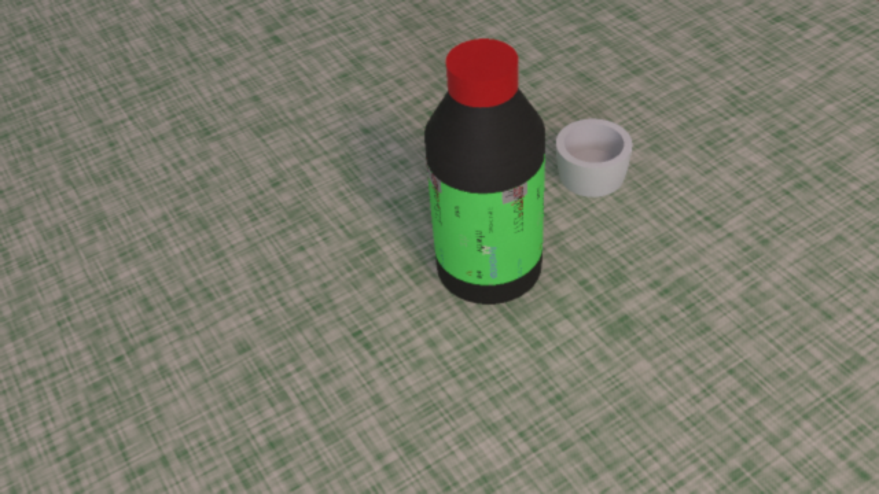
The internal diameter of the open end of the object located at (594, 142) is 32 millimetres.
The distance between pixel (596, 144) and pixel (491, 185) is 140 millimetres.
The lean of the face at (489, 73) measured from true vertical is 89 degrees.
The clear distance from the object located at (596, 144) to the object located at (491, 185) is 40 millimetres.
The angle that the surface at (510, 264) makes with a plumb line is 0 degrees.
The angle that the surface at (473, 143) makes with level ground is 61 degrees.
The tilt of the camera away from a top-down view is 43 degrees.
